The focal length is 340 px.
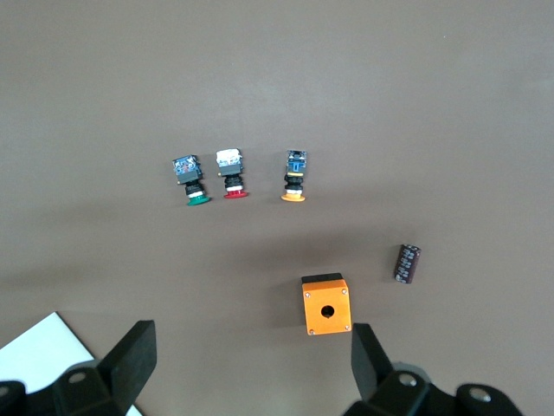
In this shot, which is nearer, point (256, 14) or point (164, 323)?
point (256, 14)

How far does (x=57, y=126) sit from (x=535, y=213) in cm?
81.9

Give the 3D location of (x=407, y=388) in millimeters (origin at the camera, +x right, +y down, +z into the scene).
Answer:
(39, 54, 100)

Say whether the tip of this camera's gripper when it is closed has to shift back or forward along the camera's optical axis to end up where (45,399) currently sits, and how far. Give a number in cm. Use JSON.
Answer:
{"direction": "back", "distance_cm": 6.0}

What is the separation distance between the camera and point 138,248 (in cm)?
58.9

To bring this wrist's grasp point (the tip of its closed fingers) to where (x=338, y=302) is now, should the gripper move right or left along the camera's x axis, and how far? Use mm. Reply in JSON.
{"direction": "right", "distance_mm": 105}

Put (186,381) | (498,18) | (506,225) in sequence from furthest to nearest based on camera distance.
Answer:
(186,381) → (506,225) → (498,18)

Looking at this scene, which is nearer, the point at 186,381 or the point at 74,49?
the point at 74,49

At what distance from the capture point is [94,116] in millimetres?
545

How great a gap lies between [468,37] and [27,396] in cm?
64.3

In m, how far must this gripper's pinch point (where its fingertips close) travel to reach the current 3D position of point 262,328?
0.480

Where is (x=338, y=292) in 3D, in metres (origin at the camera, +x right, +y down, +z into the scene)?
(0.094, 0.133, 0.534)

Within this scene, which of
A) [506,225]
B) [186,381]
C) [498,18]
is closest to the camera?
[498,18]

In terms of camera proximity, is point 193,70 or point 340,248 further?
point 340,248

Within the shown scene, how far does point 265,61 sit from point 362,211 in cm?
29.0

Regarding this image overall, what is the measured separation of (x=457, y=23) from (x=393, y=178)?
0.254m

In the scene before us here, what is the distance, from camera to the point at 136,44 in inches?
20.57

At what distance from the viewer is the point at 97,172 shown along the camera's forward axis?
56.4cm

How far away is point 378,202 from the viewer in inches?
22.36

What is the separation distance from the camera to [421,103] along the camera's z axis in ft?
1.757

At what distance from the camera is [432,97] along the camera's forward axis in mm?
533

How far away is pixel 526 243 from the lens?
57.9 centimetres

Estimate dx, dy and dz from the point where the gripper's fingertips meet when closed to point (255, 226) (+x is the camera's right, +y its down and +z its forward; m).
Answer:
(-0.029, -0.030, 0.415)

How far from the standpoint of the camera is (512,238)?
57.8cm

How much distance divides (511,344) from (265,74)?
2.148ft

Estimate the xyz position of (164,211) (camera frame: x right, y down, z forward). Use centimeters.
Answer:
(-19.6, 0.3, 57.5)

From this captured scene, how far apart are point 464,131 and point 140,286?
61.7cm
